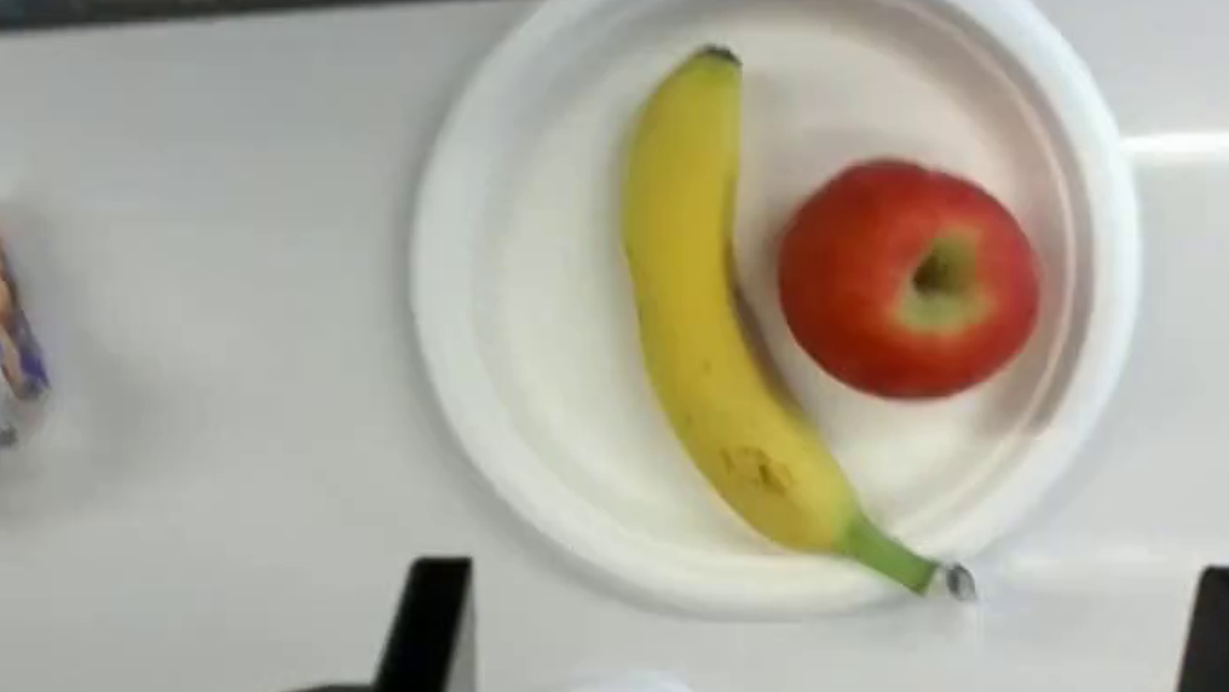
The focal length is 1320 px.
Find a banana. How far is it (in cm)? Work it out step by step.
Pixel: (752, 440)
Edge pixels: (647, 102), (825, 553)
Size in pixels = sqrt((825 - 647)**2 + (553 - 102)**2) = 485 px
Physical size ~ 15.7 cm
Depth = focal length * physical size / size in pixels = 1320 * 15.7 / 485 = 42.7 cm
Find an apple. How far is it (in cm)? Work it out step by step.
Pixel: (903, 245)
Edge pixels: (782, 241), (1033, 324)
Size in pixels = sqrt((1033 - 782)**2 + (324 - 241)**2) = 264 px
Physical size ~ 7.7 cm
Depth = focal length * physical size / size in pixels = 1320 * 7.7 / 264 = 38.5 cm
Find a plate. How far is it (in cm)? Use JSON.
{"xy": [903, 56], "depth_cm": 40.1}
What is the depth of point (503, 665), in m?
0.50
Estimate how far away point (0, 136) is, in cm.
45.1
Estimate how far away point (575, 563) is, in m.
0.48
